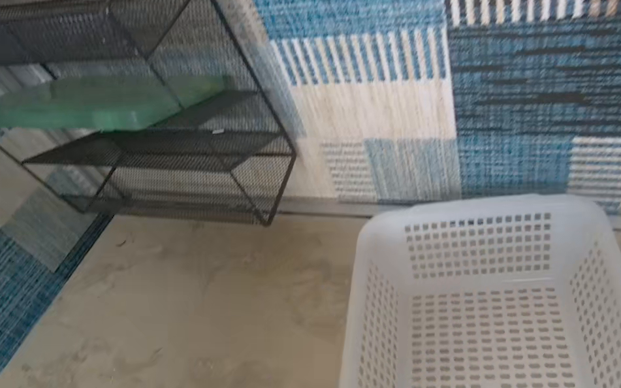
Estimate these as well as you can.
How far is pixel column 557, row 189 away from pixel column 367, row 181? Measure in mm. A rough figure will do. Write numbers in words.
two hundred seventy-six millimetres
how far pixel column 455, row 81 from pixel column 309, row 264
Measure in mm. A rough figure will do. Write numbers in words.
three hundred fourteen millimetres
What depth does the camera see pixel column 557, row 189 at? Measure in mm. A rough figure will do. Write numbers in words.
five hundred fifty-four millimetres
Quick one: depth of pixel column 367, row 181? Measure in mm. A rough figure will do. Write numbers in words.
six hundred seventy-three millimetres
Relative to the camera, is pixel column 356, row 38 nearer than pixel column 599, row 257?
no
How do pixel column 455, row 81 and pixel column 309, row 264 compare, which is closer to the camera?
pixel column 455, row 81
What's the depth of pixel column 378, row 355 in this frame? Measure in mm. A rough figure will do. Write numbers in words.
four hundred forty-eight millimetres
